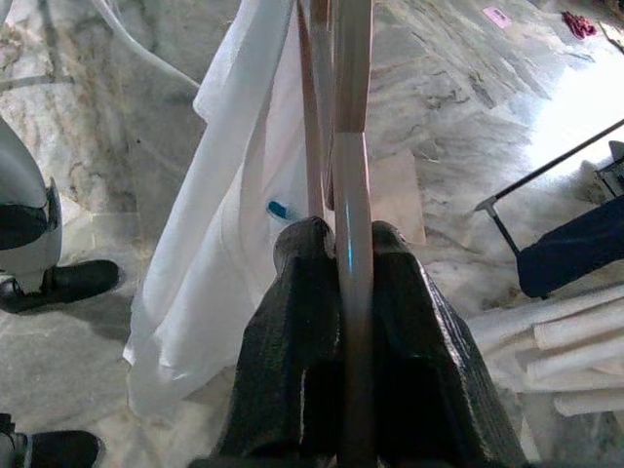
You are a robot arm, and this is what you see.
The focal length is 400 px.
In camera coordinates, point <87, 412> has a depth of 0.64 m.
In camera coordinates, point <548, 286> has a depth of 0.57 m.
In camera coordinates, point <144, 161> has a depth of 0.88 m.
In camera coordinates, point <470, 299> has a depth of 1.02 m.
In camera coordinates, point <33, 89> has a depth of 0.88 m.
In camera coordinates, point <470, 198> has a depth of 1.19 m.
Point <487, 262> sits 1.09 m from the camera.
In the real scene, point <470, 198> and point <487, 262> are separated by 0.21 m, point to point.
